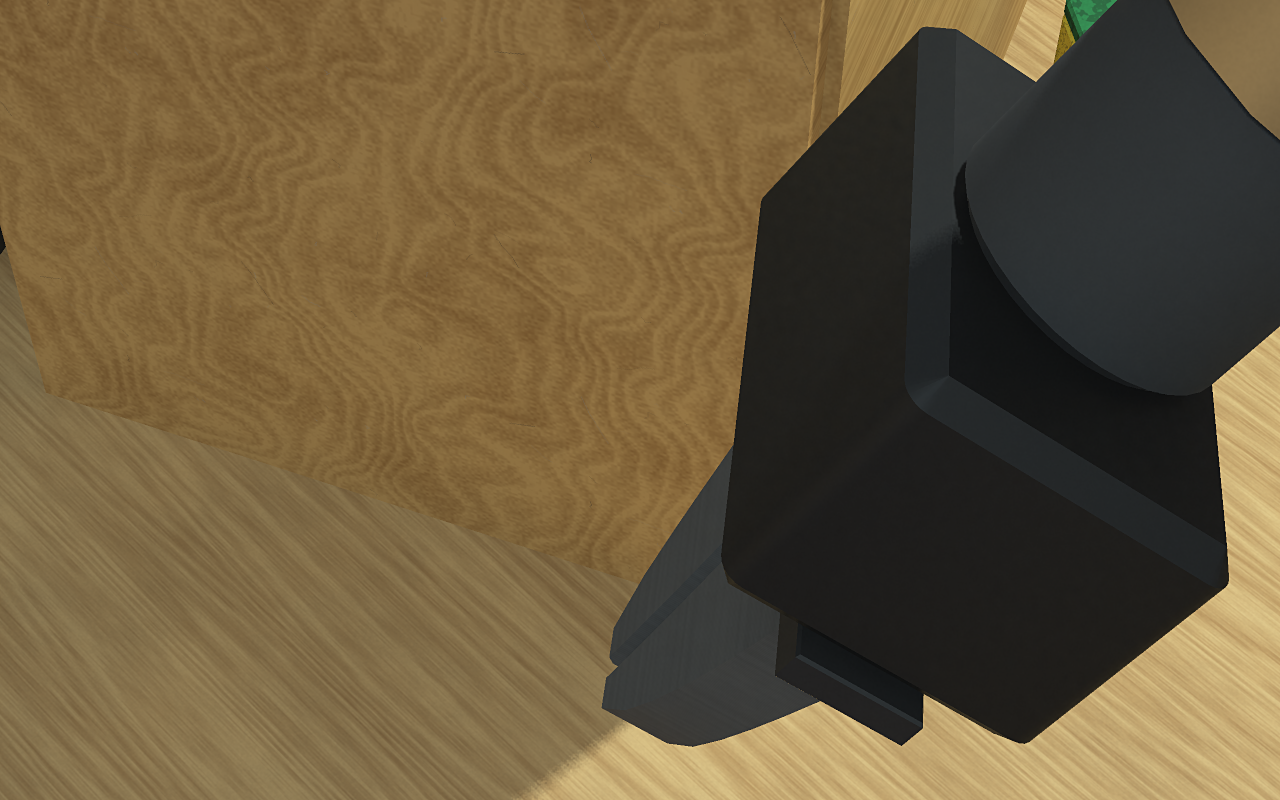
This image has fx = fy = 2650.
Prompt: ok so the spot at pixel (841, 574) and the spot at pixel (620, 602), which one is further away from the camera in this shot
Response: spot at pixel (620, 602)

Prompt: The spot at pixel (99, 631) is how far from the camera? In mm, please. Digits only.
Response: 677

Prompt: Tell me how far into the scene the spot at pixel (740, 333) sits, measured from the camera. In mm, please. Digits only.
Response: 592

Prompt: What depth does the camera see the spot at pixel (444, 171) at? In mm, please. Digits only.
Response: 586

Prompt: Depth reading at the spot at pixel (871, 62)? In mm, please. Digits only.
Response: 561

Prompt: Any idea how far the spot at pixel (871, 62) is from the spot at pixel (841, 574)? In mm, please. Digits only.
Response: 213

